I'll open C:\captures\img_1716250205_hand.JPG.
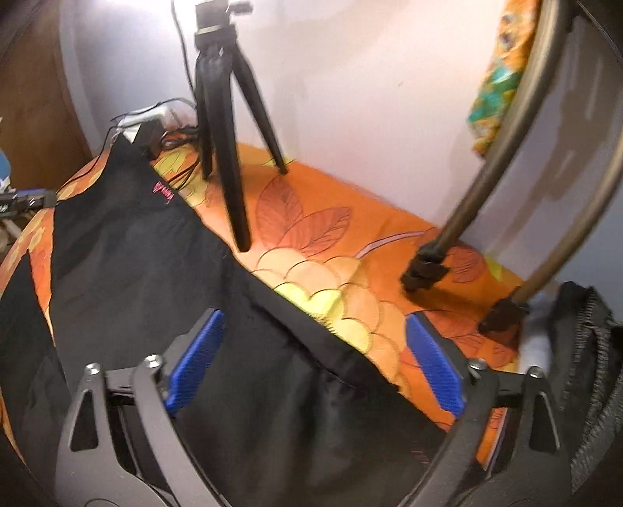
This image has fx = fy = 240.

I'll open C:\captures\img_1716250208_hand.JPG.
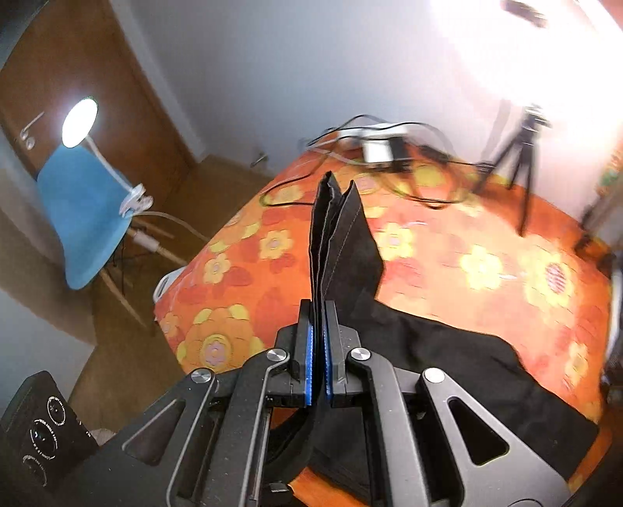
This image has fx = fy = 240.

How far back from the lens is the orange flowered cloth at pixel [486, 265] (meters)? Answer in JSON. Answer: {"estimate_m": 0.282}
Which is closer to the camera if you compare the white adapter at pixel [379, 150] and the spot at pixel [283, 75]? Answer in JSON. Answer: {"estimate": "white adapter at pixel [379, 150]"}
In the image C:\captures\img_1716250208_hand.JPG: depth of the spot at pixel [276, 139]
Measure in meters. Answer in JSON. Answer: {"estimate_m": 0.824}
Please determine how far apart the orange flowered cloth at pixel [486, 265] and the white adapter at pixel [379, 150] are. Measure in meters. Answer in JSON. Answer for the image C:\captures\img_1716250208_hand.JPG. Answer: {"estimate_m": 0.288}
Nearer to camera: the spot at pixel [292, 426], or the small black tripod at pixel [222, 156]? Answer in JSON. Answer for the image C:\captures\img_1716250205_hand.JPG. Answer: {"estimate": "spot at pixel [292, 426]"}
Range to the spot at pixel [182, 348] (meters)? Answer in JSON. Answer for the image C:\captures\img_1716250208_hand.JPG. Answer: {"estimate_m": 0.345}
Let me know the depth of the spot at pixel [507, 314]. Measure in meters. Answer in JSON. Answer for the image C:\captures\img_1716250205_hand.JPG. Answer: {"estimate_m": 0.133}
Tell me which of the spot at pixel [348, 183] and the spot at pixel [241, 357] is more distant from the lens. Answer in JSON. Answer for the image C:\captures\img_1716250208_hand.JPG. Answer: {"estimate": "spot at pixel [348, 183]"}
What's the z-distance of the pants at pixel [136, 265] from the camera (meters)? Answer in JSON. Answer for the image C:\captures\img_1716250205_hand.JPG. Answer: {"estimate_m": 0.154}
